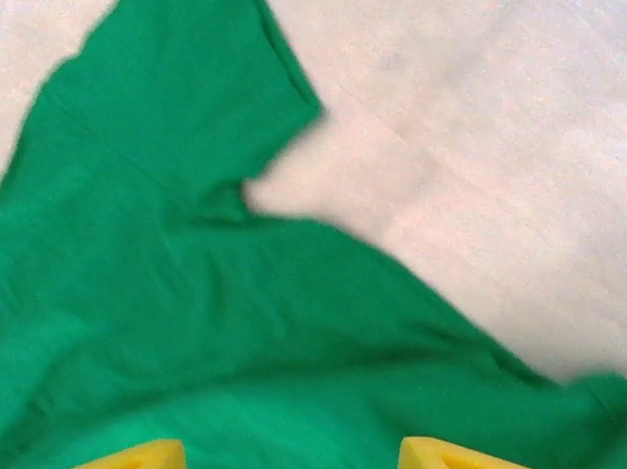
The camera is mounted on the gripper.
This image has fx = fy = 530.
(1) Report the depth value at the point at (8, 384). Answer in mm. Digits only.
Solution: 371
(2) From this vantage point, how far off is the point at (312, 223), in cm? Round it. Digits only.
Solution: 27
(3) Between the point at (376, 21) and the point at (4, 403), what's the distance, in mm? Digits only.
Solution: 367
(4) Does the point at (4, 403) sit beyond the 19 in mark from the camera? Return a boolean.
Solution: false
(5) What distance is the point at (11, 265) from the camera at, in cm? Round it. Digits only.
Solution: 39
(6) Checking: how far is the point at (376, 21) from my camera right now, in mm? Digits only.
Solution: 259
